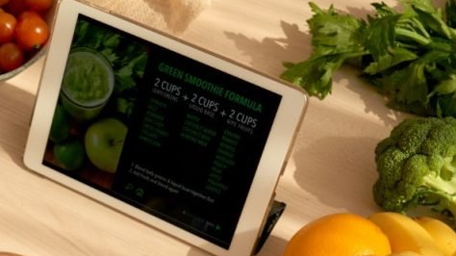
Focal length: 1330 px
Operator: Guess how far the tablet is from the lens. Don't use digits.
Robot: one hundred twenty-one centimetres
Operator: Measure longest side of the tablet. Don't use digits.
Robot: twenty-four centimetres
